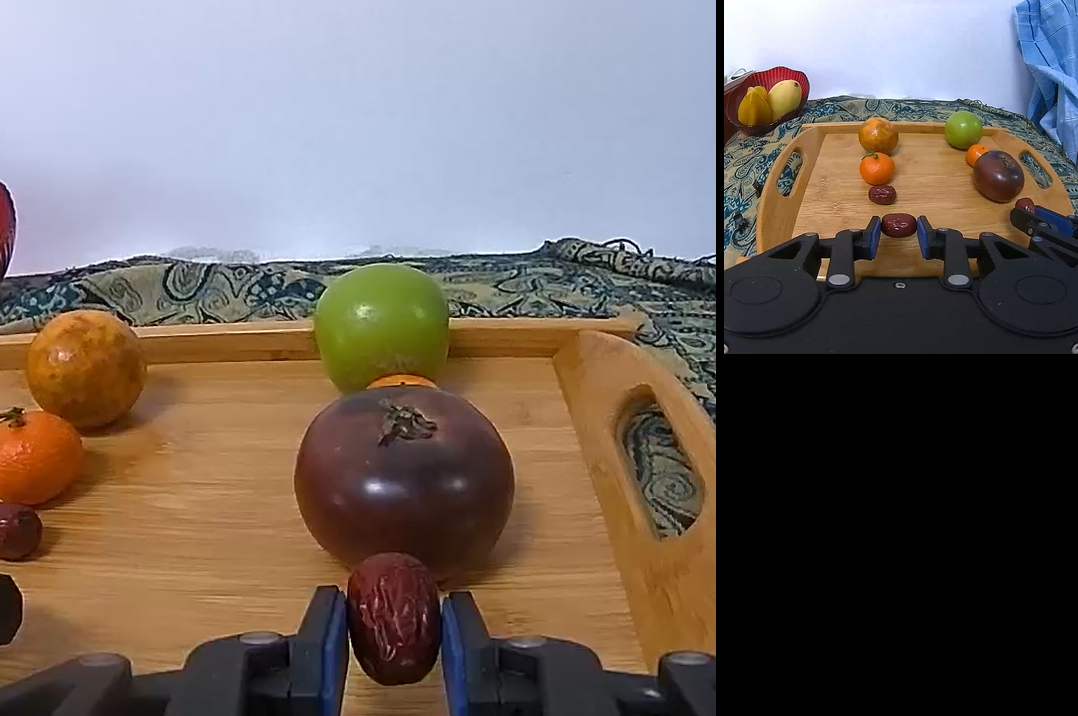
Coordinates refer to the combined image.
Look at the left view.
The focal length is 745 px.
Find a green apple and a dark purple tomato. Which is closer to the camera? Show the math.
Green apple: at (382, 324), depth ~ 29.2 cm
Dark purple tomato: at (404, 485), depth ~ 20.1 cm
Comparison: 20.1 < 29.2
Closer to the camera: dark purple tomato
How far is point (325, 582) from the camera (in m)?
0.223
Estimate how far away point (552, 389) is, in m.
0.329
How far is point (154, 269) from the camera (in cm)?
48.3
